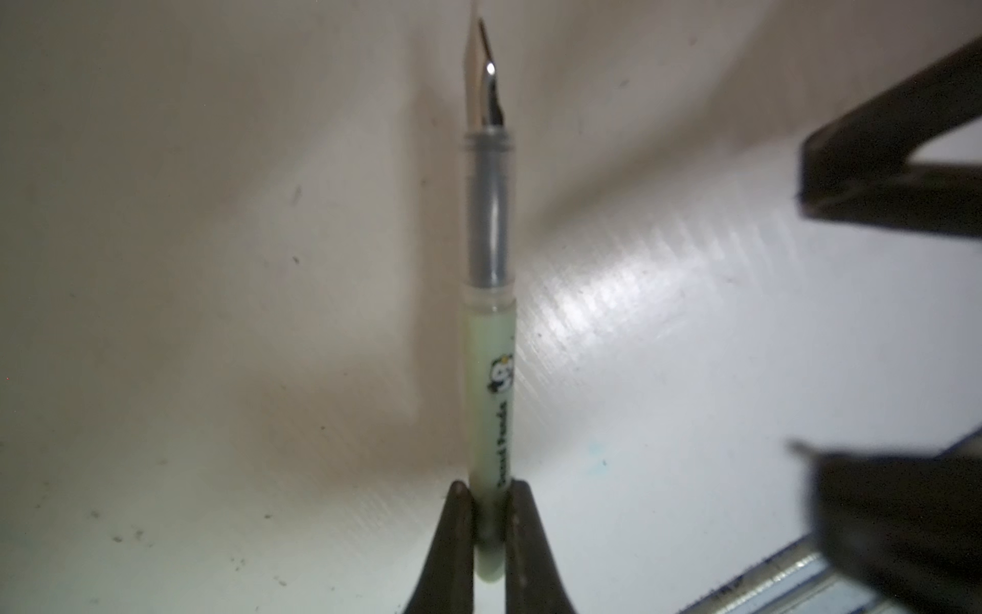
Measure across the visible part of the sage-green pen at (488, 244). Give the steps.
Actual span ~ 12.5 cm
Endpoints: (488, 45), (488, 580)
Span in pixels = 580 - 45 = 535 px
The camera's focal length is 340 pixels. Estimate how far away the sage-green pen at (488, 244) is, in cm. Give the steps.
Depth = focal length * actual span / span in pixels = 340 * 12.5 / 535 = 7.9 cm
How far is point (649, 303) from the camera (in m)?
0.097
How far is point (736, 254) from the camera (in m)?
0.096
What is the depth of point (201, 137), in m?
0.078
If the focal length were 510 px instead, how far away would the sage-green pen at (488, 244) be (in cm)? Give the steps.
Depth = focal length * actual span / span in pixels = 510 * 12.5 / 535 = 11.9 cm
